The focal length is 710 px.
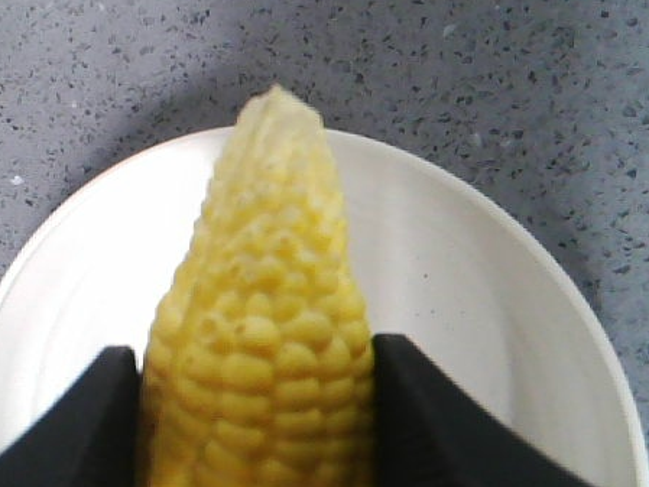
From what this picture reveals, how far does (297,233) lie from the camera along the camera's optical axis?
0.327ft

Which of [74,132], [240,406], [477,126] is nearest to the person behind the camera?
[240,406]

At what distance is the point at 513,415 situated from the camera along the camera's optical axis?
0.190m

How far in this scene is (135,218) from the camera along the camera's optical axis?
20.1 centimetres

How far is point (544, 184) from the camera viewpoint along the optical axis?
0.199 meters

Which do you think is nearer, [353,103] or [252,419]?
[252,419]

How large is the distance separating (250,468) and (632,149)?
14.3cm

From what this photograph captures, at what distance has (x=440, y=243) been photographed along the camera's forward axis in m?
0.186

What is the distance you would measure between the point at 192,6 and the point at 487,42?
8.8 cm

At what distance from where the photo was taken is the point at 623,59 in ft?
0.640

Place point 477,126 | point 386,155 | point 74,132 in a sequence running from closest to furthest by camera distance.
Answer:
1. point 386,155
2. point 477,126
3. point 74,132

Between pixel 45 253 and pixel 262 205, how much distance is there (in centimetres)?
12.5

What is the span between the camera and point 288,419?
0.098 m

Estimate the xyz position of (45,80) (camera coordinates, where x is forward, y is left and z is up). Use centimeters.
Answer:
(22.5, 9.1, 5.4)

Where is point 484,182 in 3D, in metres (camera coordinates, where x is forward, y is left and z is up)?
(0.202, -0.044, 0.017)

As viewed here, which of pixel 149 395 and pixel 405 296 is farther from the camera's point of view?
pixel 405 296

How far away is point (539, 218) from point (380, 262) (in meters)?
0.045

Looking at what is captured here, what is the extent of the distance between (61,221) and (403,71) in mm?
108

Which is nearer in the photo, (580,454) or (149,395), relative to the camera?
(149,395)

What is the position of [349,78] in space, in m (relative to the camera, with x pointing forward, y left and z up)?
(0.207, -0.007, 0.048)

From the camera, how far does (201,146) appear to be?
0.641ft

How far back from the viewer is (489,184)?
20.1 centimetres
